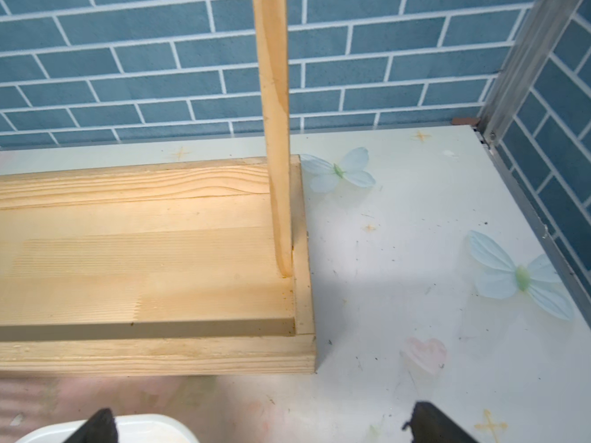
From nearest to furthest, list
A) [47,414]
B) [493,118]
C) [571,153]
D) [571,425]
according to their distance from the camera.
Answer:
[47,414] → [571,425] → [571,153] → [493,118]

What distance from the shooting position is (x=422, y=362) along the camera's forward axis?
295 mm

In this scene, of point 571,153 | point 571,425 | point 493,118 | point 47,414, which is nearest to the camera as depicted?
point 47,414

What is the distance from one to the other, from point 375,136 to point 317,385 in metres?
0.370

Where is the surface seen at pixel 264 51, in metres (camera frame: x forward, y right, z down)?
(0.167, -0.018, -0.084)

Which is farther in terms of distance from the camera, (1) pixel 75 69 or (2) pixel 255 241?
(1) pixel 75 69

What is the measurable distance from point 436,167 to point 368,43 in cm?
18.7

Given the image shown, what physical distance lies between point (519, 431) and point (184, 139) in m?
0.554

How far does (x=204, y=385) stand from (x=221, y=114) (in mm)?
410

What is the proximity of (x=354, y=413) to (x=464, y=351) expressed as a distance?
12.5 cm

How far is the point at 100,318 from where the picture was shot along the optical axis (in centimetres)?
29.9

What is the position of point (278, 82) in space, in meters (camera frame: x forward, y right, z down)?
(0.179, -0.011, -0.074)

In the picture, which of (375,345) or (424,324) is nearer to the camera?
(375,345)

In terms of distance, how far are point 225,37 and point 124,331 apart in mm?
391

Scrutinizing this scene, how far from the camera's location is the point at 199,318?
304 mm

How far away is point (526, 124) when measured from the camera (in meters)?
0.506

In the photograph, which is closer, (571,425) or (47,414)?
(47,414)

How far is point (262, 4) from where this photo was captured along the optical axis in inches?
5.98

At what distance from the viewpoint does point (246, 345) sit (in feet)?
0.793

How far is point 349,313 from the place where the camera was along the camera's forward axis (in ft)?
1.041

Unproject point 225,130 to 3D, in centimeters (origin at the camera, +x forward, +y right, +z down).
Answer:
(54.4, -12.9, -15.1)

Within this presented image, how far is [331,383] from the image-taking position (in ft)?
0.900

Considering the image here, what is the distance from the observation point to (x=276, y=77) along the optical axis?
0.177 meters
